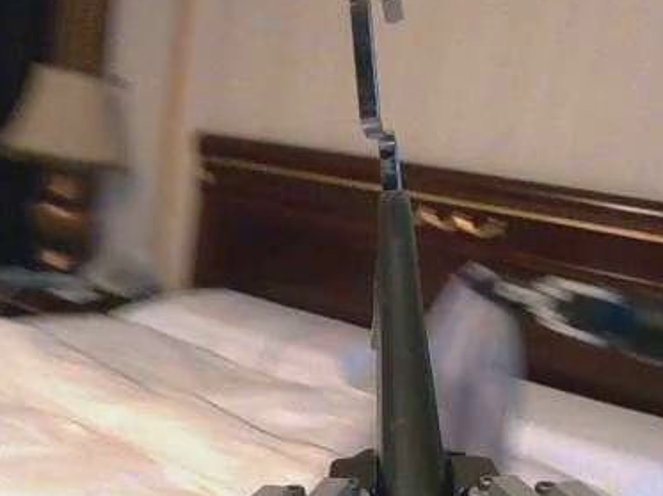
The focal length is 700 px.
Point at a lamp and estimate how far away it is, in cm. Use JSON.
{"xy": [64, 125], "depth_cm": 242.4}
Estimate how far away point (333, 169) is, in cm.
220.5
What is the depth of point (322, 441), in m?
1.259
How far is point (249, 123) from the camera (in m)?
2.426
